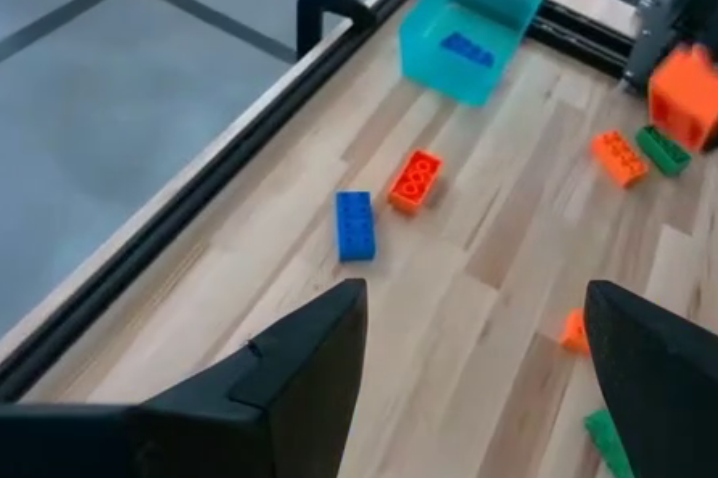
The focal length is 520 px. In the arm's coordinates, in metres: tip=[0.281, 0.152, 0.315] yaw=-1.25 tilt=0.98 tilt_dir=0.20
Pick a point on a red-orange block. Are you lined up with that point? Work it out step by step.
Red-orange block: pixel (411, 187)
Going straight down, the gripper lands: below the image
Offset right in the image ≈ 0.015 m
Offset up in the image ≈ 0.266 m
Image right, in the arm's axes = (cos(yaw), sin(yaw)) = (cos(-1.25), sin(-1.25)) = (0.315, -0.949)
Image up, in the arm's axes = (-sin(yaw), cos(yaw)) = (0.949, 0.315)
Move = offset right × image right + offset up × image up = 0.015 × (0.315, -0.949) + 0.266 × (0.949, 0.315) = (0.257, 0.070) m
New position = tip + move = (0.281, 0.152) + (0.257, 0.070) = (0.538, 0.222) m
Distance to move = √(0.257² + 0.070²) = 0.266 m
Lined up (within 0.02 m)? 0.266 ≥ 0.02, so no
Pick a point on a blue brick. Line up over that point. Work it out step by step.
Blue brick: pixel (358, 243)
Going straight down, the gripper lands: below the image
Offset right in the image ≈ -0.031 m
Offset up in the image ≈ 0.200 m
Image right, in the arm's axes = (cos(yaw), sin(yaw)) = (cos(-1.25), sin(-1.25)) = (0.315, -0.949)
Image up, in the arm's axes = (-sin(yaw), cos(yaw)) = (0.949, 0.315)
Move = offset right × image right + offset up × image up = -0.031 × (0.315, -0.949) + 0.200 × (0.949, 0.315) = (0.180, 0.092) m
New position = tip + move = (0.281, 0.152) + (0.180, 0.092) = (0.461, 0.244) m
Distance to move = √(0.180² + 0.092²) = 0.202 m
Lined up before the move (within 0.02 m)? 0.202 ≥ 0.02, so no
